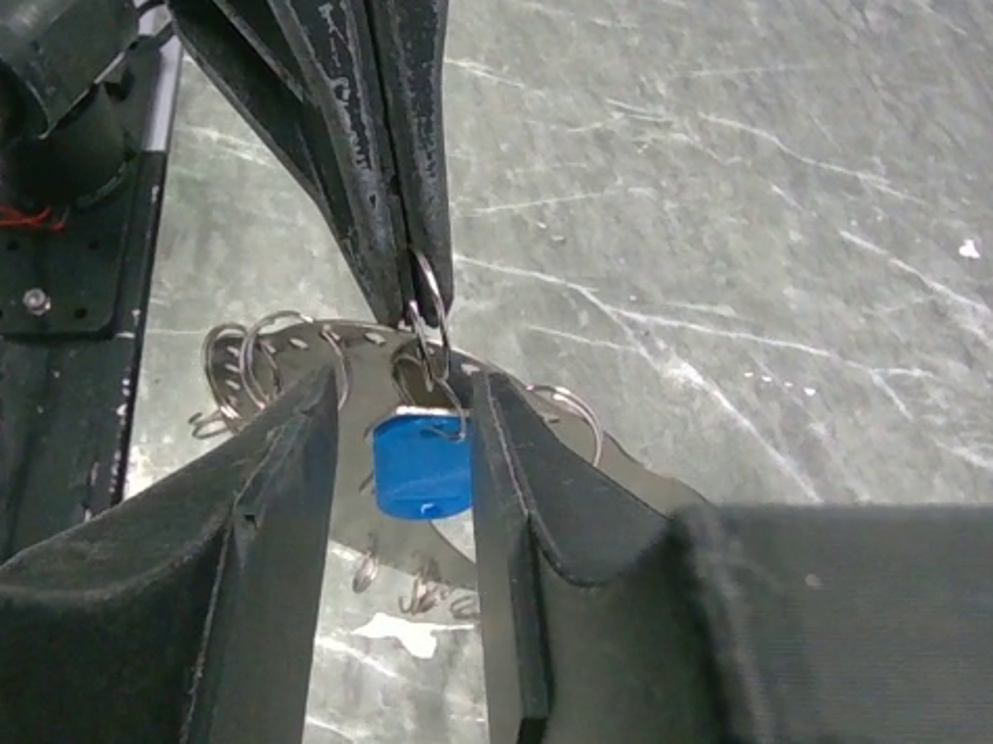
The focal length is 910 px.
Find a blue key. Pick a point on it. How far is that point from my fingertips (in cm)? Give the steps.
Where the fingertips would meet: at (404, 395), depth ≈ 14.9 cm
Blue key: at (420, 440), depth ≈ 15.7 cm
Ahead = object depth - fingertip depth = 15.7 - 14.9 = 0.8 cm
Right of the fingertips ≈ 0.2 cm
Down from the fingertips ≈ 0.9 cm
Straight-line distance = √(ahead² + right² + down²) = √(0.8² + 0.2² + 0.9²) = 1.2 cm
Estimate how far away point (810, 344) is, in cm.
45.1
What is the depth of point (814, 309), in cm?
46.2
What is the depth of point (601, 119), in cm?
52.4
